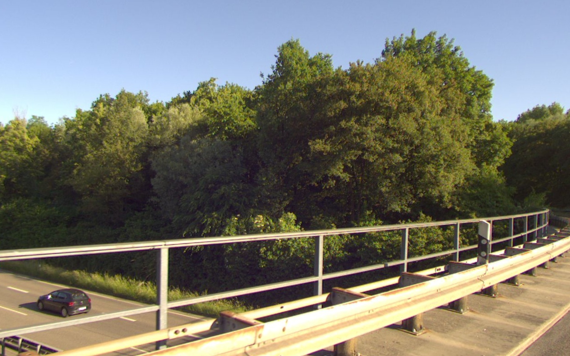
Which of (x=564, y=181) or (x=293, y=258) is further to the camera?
(x=564, y=181)

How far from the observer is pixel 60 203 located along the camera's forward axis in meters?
49.4

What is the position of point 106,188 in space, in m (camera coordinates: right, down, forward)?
(-16.98, 0.91, 41.29)

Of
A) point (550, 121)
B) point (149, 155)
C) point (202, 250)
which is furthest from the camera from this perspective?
point (550, 121)

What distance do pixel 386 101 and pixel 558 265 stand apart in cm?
1987

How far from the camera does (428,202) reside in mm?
33788

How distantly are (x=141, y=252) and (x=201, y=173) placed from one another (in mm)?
8334

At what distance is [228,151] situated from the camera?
4135cm

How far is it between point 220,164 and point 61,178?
21.9m

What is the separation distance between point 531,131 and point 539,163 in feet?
17.7

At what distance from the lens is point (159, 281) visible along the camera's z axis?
116 feet

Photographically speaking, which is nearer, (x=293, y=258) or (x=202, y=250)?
(x=293, y=258)

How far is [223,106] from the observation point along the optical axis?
41.0 m

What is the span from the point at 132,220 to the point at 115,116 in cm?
1062

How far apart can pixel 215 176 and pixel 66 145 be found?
28.9 metres

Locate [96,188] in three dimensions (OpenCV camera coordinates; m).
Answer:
(-19.10, 0.97, 43.92)

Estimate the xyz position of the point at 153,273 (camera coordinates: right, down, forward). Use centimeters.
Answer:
(-1076, 749, 3574)

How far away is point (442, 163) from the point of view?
31.3m

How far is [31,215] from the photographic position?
154ft

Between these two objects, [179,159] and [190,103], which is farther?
[190,103]

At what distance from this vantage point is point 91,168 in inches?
1597

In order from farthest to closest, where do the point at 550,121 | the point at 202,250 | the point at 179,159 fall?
the point at 550,121 → the point at 179,159 → the point at 202,250

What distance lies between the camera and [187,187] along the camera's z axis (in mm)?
36724
